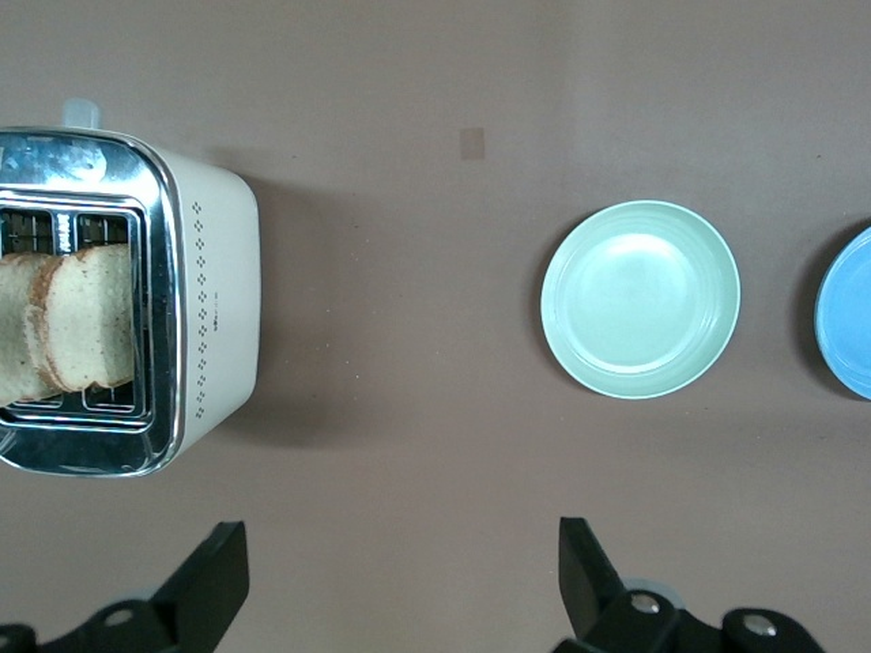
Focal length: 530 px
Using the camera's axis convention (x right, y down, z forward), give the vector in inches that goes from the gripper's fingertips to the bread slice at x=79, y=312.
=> (-9.3, -3.0, 7.6)
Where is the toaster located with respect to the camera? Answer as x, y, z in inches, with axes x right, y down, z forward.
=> (-9.5, -3.8, 13.8)
